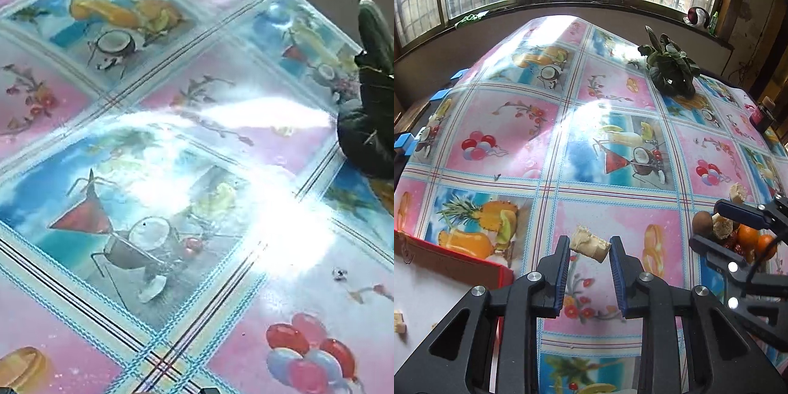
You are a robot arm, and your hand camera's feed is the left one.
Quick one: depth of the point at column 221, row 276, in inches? 7.9 in
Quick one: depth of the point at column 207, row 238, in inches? 8.6 in
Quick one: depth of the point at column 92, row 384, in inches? 5.8 in
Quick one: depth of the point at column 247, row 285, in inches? 7.9 in
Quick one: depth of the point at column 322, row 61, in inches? 16.2 in
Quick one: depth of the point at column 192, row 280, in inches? 7.7 in
